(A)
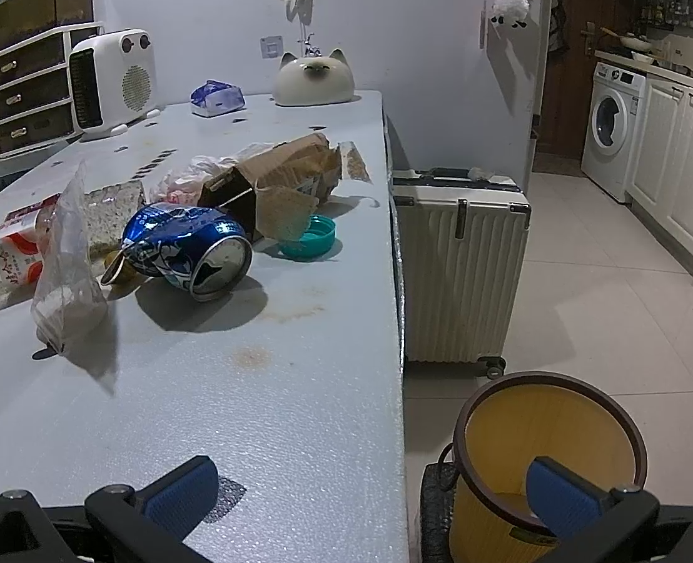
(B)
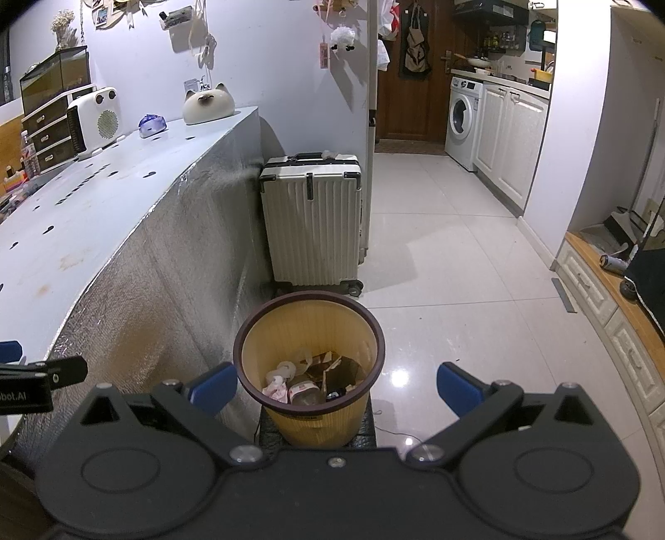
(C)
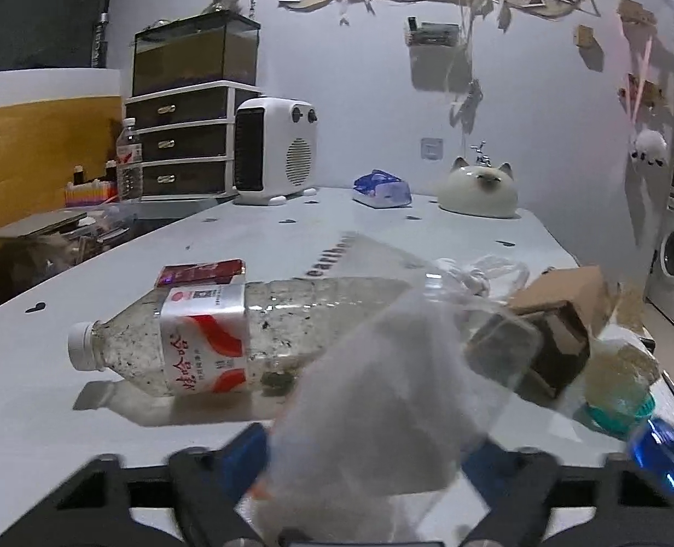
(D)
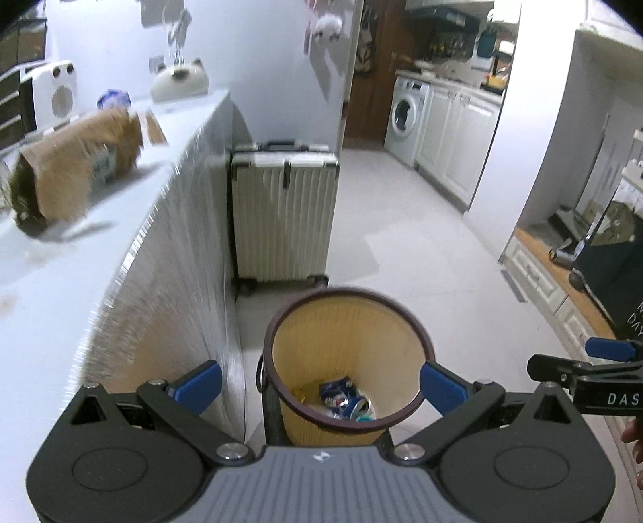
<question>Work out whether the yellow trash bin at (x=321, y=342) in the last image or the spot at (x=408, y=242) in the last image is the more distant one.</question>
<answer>The spot at (x=408, y=242) in the last image.</answer>
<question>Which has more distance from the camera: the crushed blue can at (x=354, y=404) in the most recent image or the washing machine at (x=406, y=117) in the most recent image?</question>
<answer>The washing machine.</answer>
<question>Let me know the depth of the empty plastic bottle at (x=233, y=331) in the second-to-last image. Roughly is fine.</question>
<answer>219 millimeters.</answer>
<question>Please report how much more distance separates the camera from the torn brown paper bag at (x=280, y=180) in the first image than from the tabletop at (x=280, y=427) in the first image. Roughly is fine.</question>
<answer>172 millimeters.</answer>
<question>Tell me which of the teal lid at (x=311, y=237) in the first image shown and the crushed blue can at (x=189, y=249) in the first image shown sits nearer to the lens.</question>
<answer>The crushed blue can.</answer>
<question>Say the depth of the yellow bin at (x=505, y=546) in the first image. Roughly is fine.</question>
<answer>464 millimeters.</answer>
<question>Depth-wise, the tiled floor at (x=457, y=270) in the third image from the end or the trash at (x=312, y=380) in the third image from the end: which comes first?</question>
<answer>The trash.</answer>
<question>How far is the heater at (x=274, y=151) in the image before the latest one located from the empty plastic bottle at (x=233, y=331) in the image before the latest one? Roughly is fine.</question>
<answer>672 millimeters.</answer>
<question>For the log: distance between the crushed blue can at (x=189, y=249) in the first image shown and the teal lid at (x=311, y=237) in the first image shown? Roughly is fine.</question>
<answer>122 millimeters.</answer>
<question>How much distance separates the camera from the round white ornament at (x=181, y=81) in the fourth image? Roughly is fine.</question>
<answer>597 millimeters.</answer>
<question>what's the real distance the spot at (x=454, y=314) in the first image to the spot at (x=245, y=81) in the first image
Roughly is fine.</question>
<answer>812 millimeters.</answer>
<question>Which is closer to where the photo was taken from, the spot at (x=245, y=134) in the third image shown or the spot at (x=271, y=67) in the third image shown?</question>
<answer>The spot at (x=245, y=134) in the third image shown.</answer>
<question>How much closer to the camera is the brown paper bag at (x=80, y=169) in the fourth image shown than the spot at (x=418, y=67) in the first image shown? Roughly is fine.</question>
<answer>928 millimeters.</answer>
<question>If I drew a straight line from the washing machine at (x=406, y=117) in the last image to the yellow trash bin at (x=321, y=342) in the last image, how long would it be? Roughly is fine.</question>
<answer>2588 millimeters.</answer>
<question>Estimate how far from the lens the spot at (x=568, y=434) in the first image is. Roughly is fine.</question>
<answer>590 millimeters.</answer>
